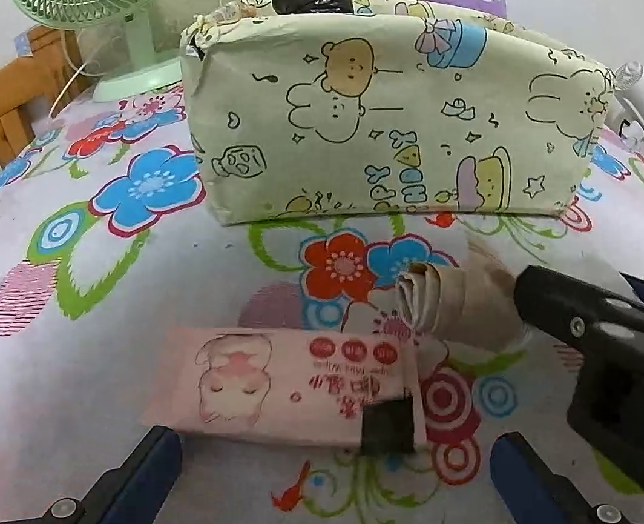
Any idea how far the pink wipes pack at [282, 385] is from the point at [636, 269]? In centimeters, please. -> 20.9 cm
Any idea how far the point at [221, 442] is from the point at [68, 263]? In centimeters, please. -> 14.0 cm
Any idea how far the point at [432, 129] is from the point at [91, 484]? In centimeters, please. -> 19.1 cm
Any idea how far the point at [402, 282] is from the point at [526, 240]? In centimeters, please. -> 10.1 cm
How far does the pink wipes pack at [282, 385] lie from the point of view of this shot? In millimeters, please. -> 114 mm
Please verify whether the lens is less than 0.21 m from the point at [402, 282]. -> yes
